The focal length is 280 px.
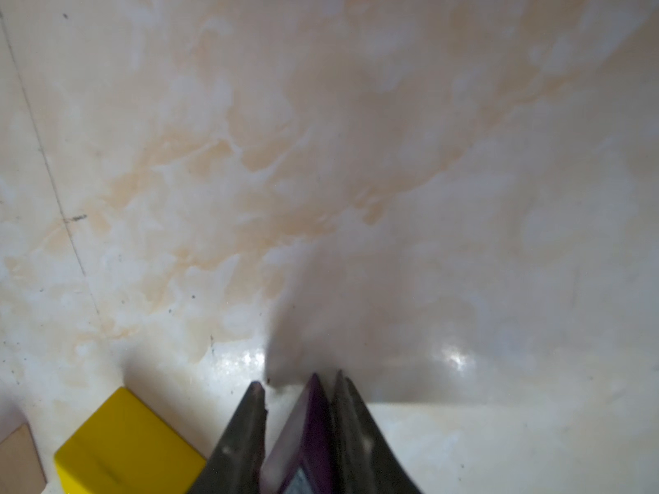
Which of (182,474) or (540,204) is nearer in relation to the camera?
(540,204)

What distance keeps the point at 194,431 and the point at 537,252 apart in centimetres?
13.5

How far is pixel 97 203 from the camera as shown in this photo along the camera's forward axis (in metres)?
0.087

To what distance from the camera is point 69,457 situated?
0.272 feet

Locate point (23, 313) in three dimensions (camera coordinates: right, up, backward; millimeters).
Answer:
(-128, -26, -103)

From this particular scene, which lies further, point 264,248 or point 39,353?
point 39,353

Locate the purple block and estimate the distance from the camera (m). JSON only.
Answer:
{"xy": [304, 436], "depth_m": 0.080}

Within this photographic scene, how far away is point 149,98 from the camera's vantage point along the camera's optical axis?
77 mm

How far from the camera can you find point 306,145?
7.8cm

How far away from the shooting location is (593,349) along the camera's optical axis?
89 mm

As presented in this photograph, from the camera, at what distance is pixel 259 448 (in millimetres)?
84

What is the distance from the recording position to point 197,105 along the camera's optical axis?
0.077 m

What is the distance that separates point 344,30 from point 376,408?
109mm

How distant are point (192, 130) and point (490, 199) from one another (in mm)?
87

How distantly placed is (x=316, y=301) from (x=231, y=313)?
3.1 centimetres

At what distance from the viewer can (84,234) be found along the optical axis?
91 mm

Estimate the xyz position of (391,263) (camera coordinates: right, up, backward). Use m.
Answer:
(0.018, -0.004, -0.086)
